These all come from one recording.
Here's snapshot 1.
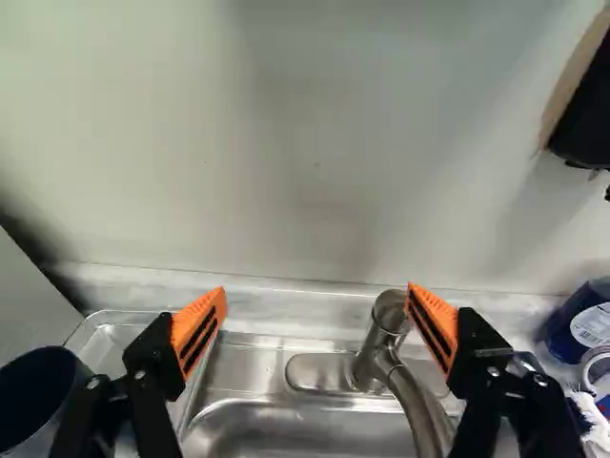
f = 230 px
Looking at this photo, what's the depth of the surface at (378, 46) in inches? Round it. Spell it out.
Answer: eight inches
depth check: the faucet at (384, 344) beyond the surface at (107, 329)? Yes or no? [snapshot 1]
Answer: no
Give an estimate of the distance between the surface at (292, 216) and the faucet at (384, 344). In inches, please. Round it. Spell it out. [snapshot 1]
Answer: eight inches
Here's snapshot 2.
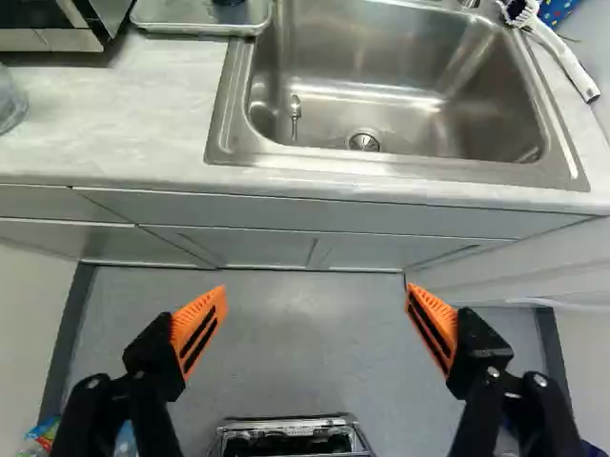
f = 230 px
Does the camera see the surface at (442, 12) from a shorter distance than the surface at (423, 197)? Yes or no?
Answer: no
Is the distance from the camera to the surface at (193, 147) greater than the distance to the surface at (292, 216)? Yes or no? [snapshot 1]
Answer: no
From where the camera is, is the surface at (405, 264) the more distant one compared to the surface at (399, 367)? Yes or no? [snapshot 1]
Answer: yes
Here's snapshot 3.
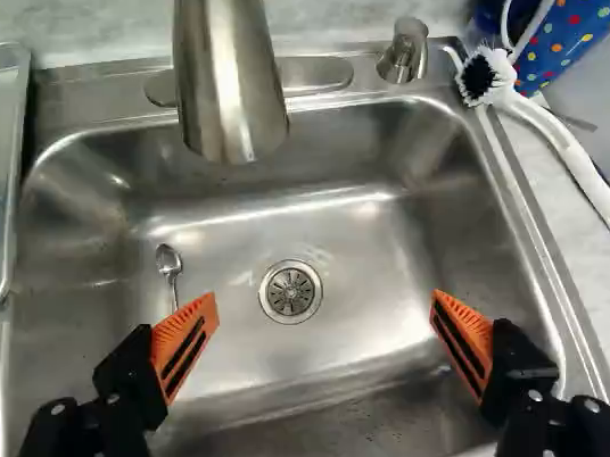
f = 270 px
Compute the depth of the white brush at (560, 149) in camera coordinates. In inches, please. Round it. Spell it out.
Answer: thirteen inches
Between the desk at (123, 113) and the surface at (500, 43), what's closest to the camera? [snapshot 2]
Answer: the desk at (123, 113)
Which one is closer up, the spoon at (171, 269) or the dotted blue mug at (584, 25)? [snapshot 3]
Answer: the dotted blue mug
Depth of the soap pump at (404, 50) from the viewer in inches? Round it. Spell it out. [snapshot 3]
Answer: thirteen inches
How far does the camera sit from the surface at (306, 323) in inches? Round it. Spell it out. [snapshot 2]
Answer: forty-one inches
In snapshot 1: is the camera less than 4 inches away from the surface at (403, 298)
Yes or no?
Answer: no
